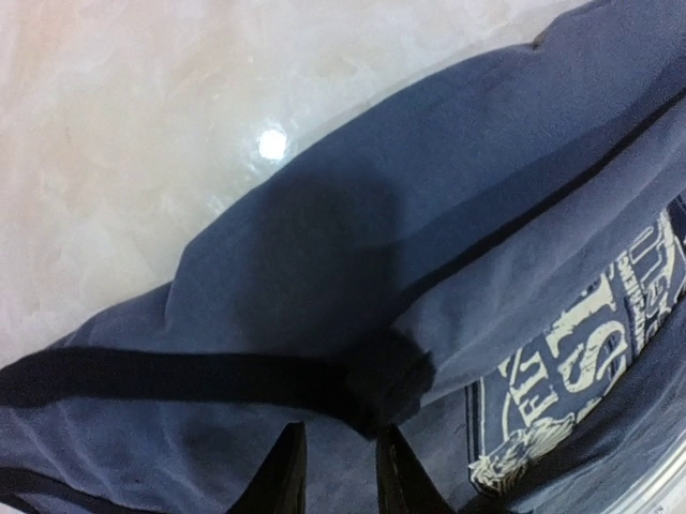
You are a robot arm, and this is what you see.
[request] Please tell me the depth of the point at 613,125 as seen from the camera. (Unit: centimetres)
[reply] 11.0cm
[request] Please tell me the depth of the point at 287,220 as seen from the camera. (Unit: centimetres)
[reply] 10.6cm
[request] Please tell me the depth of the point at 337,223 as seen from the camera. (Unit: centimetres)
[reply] 10.7cm
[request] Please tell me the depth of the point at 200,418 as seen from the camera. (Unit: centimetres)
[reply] 11.3cm
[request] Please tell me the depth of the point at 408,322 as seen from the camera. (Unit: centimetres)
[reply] 10.8cm
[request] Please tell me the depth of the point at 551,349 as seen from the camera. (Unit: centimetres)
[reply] 12.6cm
